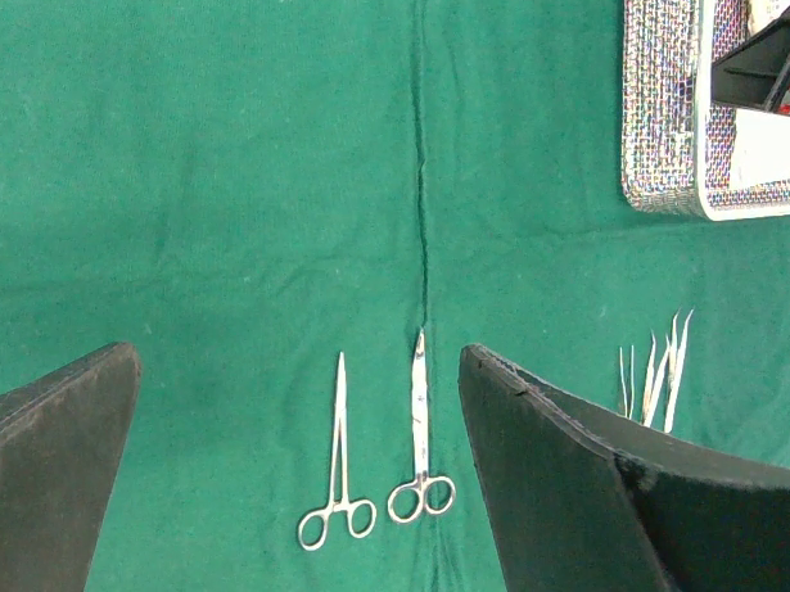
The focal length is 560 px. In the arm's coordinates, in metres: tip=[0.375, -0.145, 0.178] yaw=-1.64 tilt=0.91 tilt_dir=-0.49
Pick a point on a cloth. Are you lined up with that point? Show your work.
Cloth: at (104, 158)
Spot straight below the gripper: (164, 298)
Offset right in the image ≈ -0.029 m
Offset up in the image ≈ 0.071 m
Image right, in the arm's axes = (cos(yaw), sin(yaw)) = (cos(-1.64), sin(-1.64)) = (-0.069, -0.998)
Image up, in the arm's axes = (-sin(yaw), cos(yaw)) = (0.998, -0.069)
Move = offset right × image right + offset up × image up = -0.029 × (-0.069, -0.998) + 0.071 × (0.998, -0.069) = (0.073, 0.024) m
Target = tip + move = (0.375, -0.145) + (0.073, 0.024) = (0.448, -0.121) m
Distance to move = √(0.073² + 0.024²) = 0.077 m
Lined up (within 0.02 m)? 0.077 ≥ 0.02, so no
